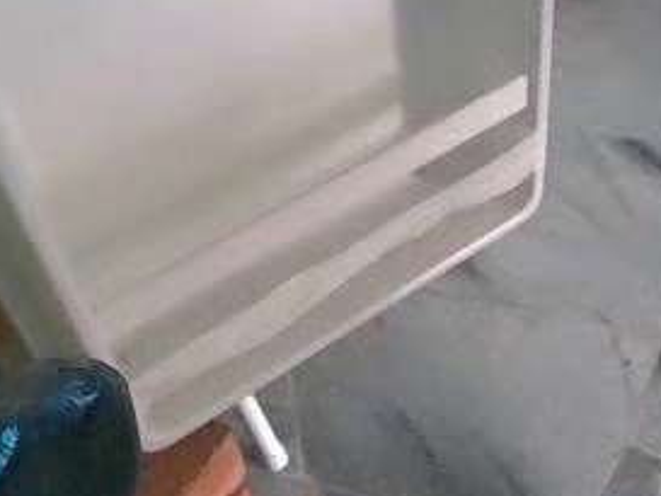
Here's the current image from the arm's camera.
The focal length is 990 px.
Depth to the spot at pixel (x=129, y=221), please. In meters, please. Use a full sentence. In camera coordinates, the spot at pixel (x=129, y=221) has a depth of 0.592m.
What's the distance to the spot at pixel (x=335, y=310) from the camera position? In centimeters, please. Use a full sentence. In camera coordinates, the spot at pixel (x=335, y=310) has a depth of 61.7cm.
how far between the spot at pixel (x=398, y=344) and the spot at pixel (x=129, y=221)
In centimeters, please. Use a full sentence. Measured point to point, the spot at pixel (x=398, y=344) and the spot at pixel (x=129, y=221) are 44.0cm apart.
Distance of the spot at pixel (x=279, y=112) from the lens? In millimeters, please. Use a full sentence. From the lens, the spot at pixel (x=279, y=112) is about 624mm away.
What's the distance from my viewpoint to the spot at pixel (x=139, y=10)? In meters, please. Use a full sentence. From the lens, the spot at pixel (x=139, y=10) is about 0.526m away.
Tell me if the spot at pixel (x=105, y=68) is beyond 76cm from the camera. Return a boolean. False
